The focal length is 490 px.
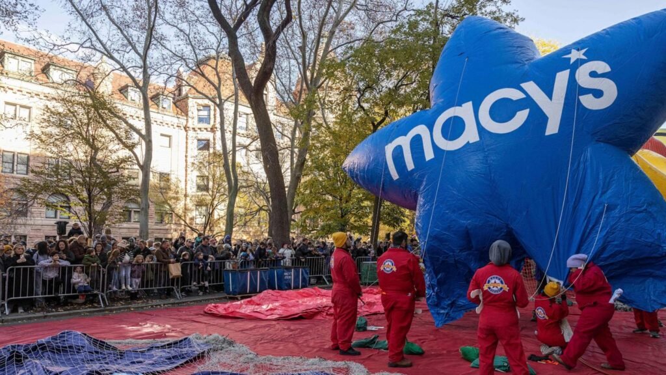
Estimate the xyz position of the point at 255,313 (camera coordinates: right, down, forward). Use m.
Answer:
(-1.64, 2.69, 10.54)

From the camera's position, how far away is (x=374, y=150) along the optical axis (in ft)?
29.0

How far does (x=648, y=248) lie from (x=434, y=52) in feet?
38.8

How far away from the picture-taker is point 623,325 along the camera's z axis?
9.88 meters

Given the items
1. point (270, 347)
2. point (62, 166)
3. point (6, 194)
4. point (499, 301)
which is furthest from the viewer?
point (6, 194)

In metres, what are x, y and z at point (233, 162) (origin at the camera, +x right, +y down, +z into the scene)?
(-5.38, -1.36, 26.77)

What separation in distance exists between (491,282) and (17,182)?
33.4 m

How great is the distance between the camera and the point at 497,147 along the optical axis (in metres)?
7.31

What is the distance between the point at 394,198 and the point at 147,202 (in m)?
17.8

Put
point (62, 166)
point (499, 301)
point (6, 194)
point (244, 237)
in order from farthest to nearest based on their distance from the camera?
point (244, 237), point (6, 194), point (62, 166), point (499, 301)

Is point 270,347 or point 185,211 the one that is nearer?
point 270,347

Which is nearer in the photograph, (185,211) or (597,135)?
(597,135)

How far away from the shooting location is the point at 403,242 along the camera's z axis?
6.94 m

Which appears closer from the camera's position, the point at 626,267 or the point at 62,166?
the point at 626,267

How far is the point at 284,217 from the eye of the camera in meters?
17.9

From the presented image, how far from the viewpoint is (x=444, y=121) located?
795 centimetres

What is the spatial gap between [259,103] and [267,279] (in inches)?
244

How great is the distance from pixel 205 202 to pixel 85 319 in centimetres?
2658

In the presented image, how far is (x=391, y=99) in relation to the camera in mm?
17500

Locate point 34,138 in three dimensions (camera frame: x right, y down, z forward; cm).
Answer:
(-1272, -209, 2102)

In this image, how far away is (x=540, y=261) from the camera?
707cm

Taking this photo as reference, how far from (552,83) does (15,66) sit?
35691 millimetres

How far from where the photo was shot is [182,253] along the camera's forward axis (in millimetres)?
13695
